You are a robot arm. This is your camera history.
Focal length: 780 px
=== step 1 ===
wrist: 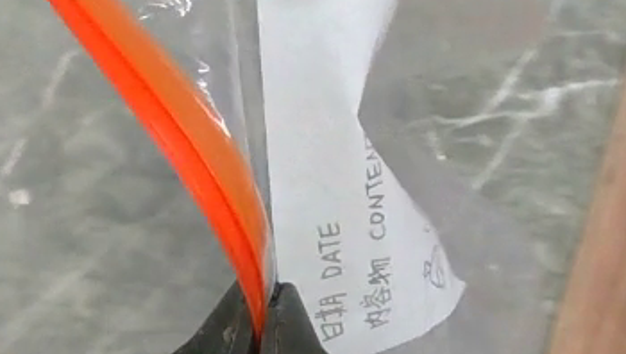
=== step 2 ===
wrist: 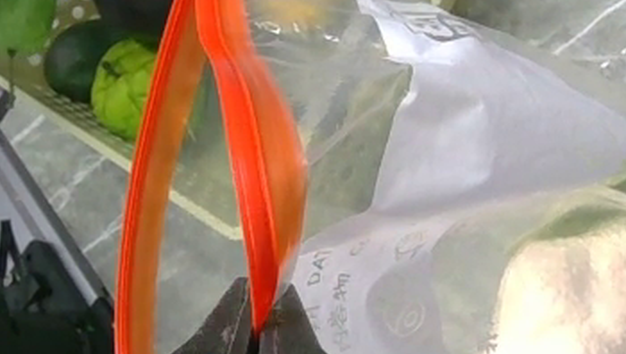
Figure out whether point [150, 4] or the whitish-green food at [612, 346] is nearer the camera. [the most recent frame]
the whitish-green food at [612, 346]

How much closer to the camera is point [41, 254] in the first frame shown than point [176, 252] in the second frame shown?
21.8 cm

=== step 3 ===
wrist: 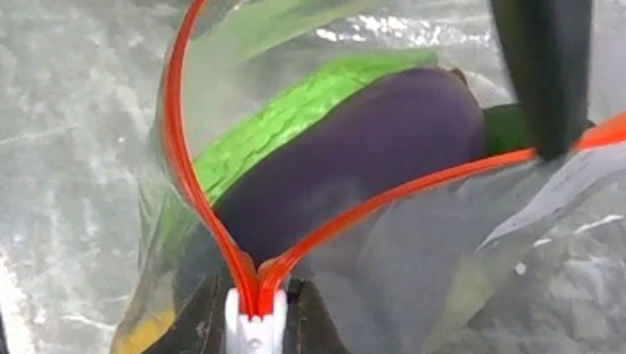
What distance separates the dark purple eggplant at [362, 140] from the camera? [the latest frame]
19.0 cm

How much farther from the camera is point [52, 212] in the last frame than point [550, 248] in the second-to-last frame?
14.1 cm

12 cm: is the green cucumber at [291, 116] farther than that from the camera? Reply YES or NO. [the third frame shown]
YES

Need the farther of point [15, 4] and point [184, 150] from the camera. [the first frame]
point [15, 4]

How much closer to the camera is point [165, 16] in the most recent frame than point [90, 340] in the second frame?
7.0 cm

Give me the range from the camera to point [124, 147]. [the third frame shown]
41.5 cm

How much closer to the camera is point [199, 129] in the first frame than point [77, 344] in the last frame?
25.9 cm

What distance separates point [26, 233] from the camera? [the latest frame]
39.6 cm

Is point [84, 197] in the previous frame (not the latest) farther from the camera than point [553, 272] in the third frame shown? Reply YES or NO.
YES

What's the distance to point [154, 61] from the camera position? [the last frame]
43.6 cm

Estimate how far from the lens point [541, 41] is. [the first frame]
43.1 cm

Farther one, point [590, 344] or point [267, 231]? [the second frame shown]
point [590, 344]

